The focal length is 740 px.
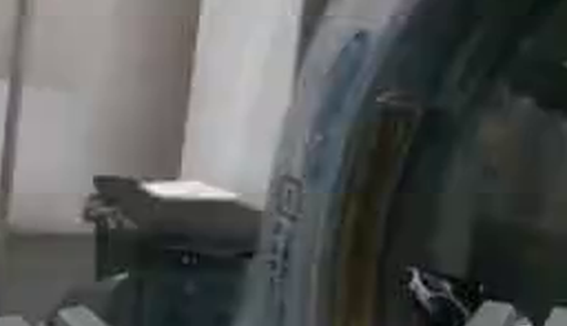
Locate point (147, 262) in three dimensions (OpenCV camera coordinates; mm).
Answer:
(-302, 218, 1619)

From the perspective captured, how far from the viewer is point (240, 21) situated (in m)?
2.111

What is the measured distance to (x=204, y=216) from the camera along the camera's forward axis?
1.717m

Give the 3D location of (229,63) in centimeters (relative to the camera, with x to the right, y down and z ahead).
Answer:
(-16.2, -29.4, 214.2)

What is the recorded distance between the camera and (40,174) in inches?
135.56

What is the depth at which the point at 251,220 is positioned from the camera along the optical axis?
175.6 centimetres

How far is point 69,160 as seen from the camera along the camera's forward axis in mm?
3519

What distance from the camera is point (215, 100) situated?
2.188m

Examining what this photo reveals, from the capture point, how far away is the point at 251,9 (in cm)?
205.8

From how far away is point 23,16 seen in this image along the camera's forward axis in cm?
156.8

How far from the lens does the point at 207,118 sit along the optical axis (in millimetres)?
2234
